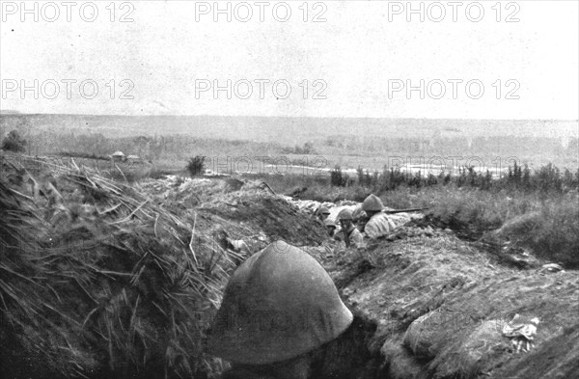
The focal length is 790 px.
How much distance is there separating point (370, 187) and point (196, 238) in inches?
779

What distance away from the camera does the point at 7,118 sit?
4859mm

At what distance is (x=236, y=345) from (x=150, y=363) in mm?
920

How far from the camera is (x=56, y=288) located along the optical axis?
139 inches

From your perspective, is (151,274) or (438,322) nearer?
(151,274)

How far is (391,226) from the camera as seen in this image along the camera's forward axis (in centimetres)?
1334

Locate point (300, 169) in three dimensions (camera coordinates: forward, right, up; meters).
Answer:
(22.05, 0.31, 0.56)

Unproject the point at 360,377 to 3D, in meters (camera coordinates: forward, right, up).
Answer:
(5.30, 0.47, -1.26)

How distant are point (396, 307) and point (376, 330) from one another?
0.29m

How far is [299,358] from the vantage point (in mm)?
2908

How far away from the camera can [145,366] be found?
3.69 meters

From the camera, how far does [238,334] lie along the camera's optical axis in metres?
2.94

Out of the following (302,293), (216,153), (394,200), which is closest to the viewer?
(302,293)

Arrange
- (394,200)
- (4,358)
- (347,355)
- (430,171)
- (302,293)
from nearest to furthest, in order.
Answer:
(302,293) → (4,358) → (347,355) → (394,200) → (430,171)

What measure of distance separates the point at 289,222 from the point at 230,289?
5.99 meters

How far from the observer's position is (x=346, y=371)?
5.49 m

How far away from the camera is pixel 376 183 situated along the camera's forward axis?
76.6 ft

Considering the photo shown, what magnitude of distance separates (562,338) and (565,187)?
57.4 ft

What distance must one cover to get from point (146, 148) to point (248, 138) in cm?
519

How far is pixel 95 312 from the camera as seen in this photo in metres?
3.60

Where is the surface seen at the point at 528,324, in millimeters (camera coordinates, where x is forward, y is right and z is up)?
(4000, 1202, -680)

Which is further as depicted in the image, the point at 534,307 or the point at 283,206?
the point at 283,206

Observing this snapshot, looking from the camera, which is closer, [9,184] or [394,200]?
[9,184]
